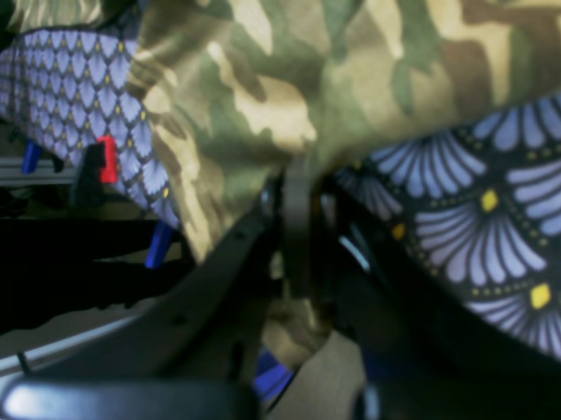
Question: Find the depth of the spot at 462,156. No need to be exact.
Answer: 8 centimetres

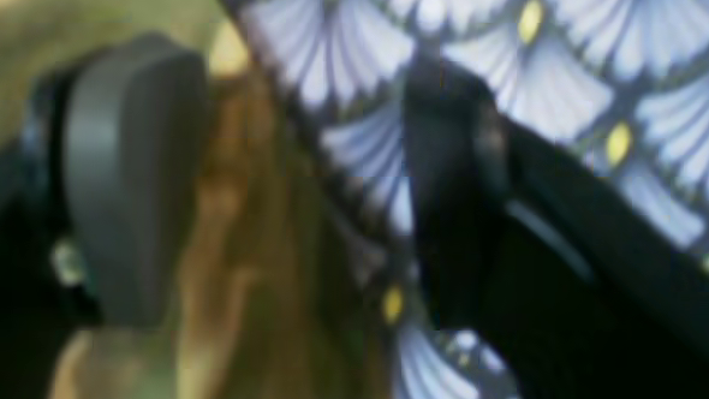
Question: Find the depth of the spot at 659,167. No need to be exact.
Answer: 13 centimetres

